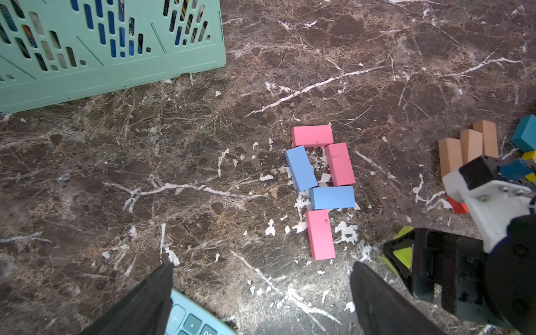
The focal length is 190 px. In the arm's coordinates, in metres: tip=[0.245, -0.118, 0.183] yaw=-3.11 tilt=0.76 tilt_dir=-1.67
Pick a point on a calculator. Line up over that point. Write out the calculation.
Calculator: pixel (191, 320)
Going straight down, the gripper lands at: (246, 242)
Gap right in the picture ≈ -0.064 m
Gap up in the picture ≈ -0.080 m
Picture right, in the arm's axes = (cos(yaw), sin(yaw)) = (cos(-3.11), sin(-3.11)) = (-1.000, -0.032)
Picture up, in the arm's axes = (-sin(yaw), cos(yaw)) = (0.032, -1.000)
Move = gap right × picture right + gap up × picture up = -0.064 × (-1.000, -0.032) + (-0.080) × (0.032, -1.000) = (0.061, 0.082) m
New position = tip + move = (0.245, -0.118) + (0.061, 0.082) = (0.306, -0.036) m
Distance to move = √(0.061² + 0.082²) = 0.102 m
Lined up to begin with (within 0.02 m)? 0.102 ≥ 0.02, so no
